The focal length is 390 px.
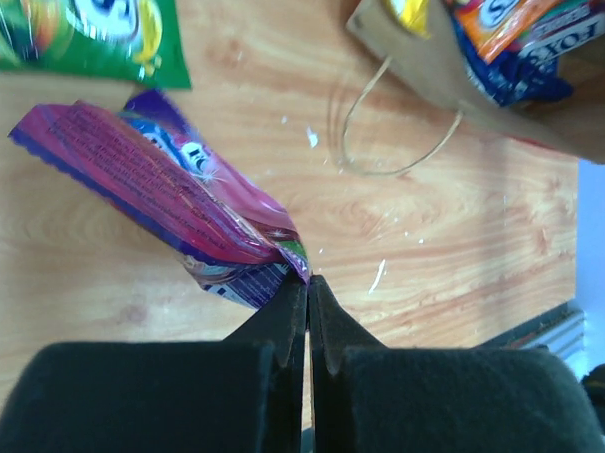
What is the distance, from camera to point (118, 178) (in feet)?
0.399

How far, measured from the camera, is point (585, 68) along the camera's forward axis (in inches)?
19.03

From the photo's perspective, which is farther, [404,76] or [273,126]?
[404,76]

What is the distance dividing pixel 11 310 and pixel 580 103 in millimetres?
565

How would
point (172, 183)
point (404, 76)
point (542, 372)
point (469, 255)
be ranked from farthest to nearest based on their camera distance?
point (469, 255)
point (404, 76)
point (172, 183)
point (542, 372)

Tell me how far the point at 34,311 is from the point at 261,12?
0.741 ft

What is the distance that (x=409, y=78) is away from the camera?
1.026 feet

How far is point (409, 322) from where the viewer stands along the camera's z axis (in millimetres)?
384

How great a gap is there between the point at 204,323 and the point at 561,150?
1.013 ft

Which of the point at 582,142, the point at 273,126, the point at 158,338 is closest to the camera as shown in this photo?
the point at 158,338

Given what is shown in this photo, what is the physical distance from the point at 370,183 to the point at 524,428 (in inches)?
12.50

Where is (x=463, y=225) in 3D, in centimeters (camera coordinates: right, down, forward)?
(18.4, -0.1, 44.2)

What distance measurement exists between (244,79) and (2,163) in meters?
0.144

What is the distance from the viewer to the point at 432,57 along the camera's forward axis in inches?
14.84

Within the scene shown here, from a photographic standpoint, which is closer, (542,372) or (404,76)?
(542,372)

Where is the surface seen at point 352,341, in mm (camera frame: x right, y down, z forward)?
(10, 24, 80)

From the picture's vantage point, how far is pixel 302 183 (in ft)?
0.961

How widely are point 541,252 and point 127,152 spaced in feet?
2.087

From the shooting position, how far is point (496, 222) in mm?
492

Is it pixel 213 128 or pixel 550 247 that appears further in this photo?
pixel 550 247

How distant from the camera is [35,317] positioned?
19.1 centimetres

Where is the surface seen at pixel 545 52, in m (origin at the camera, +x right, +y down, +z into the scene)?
(0.282, -0.202, 0.443)

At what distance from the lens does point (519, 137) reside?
317 millimetres
